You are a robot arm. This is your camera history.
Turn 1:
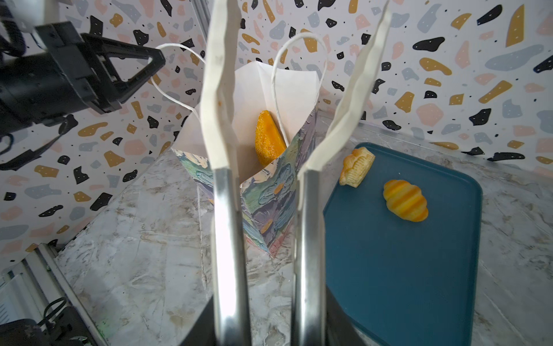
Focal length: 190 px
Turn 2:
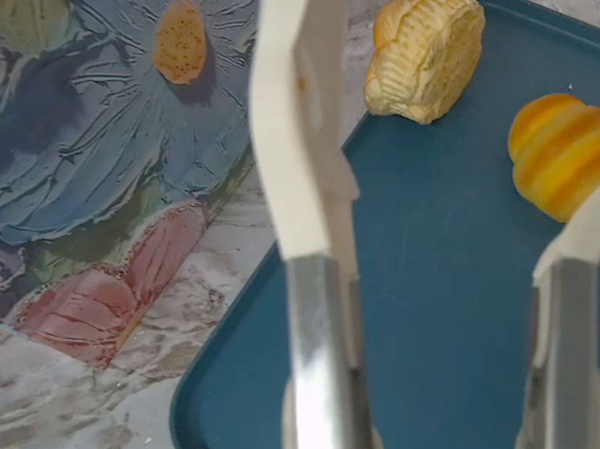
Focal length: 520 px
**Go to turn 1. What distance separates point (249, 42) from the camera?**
Point (249, 42) has a depth from the camera of 62.7 cm.

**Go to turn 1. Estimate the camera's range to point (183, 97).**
In camera coordinates, point (183, 97) has a depth of 69.2 cm.

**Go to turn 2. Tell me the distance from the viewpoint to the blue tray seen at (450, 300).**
Measured from the camera, the blue tray seen at (450, 300) is 29.2 cm away.

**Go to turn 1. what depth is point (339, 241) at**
Point (339, 241) has a depth from the camera of 39.9 cm.

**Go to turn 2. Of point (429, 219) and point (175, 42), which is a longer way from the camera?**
From the camera's viewpoint, the farther of point (429, 219) and point (175, 42) is point (429, 219).

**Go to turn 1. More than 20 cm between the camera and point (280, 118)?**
yes

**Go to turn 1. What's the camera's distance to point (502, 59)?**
Along the camera's viewing axis, point (502, 59) is 35.8 cm out.

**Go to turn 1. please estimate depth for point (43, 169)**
Seen from the camera, point (43, 169) lies at a depth of 46.1 cm.

